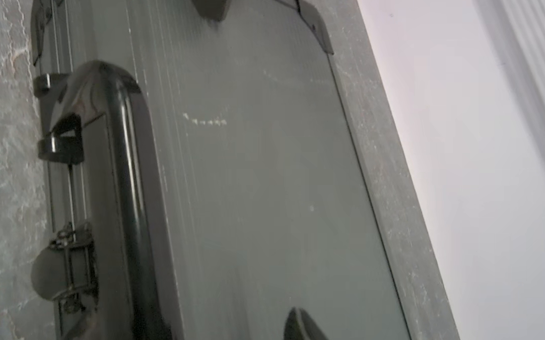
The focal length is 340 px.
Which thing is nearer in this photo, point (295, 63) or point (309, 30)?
point (295, 63)

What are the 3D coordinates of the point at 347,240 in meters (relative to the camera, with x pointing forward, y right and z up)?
(0.236, 0.043, -0.040)

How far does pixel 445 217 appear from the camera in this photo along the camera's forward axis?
647mm

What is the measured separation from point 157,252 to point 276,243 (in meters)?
0.080

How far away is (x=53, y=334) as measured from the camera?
17.2cm

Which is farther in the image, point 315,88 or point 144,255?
point 315,88

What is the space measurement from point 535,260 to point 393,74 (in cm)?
33.2

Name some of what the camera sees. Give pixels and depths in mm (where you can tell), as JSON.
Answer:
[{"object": "glossy black handle", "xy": [128, 186], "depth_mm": 102}, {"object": "latch", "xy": [72, 260]}]

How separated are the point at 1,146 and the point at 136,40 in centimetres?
11.4

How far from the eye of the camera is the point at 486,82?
0.620 metres

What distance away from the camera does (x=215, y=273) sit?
138 millimetres

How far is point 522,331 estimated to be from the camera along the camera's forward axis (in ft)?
1.953

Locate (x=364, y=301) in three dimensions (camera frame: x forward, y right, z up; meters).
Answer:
(0.231, 0.052, -0.073)

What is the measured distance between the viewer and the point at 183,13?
0.510 ft

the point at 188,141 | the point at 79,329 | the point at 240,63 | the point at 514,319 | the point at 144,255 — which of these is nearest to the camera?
the point at 79,329

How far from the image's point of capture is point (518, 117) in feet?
1.968

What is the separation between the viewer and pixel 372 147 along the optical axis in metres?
0.575
